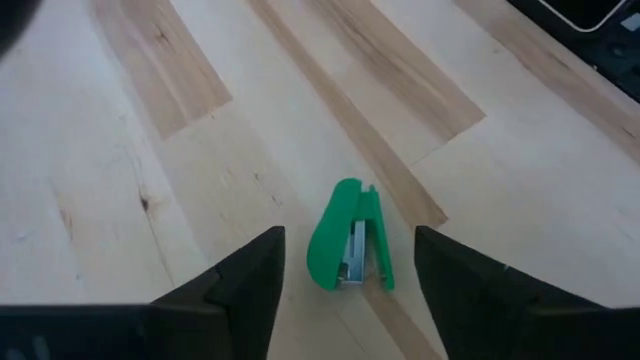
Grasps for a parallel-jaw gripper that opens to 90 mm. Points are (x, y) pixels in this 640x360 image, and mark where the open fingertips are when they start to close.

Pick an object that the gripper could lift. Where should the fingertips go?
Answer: [[281, 238], [419, 235]]

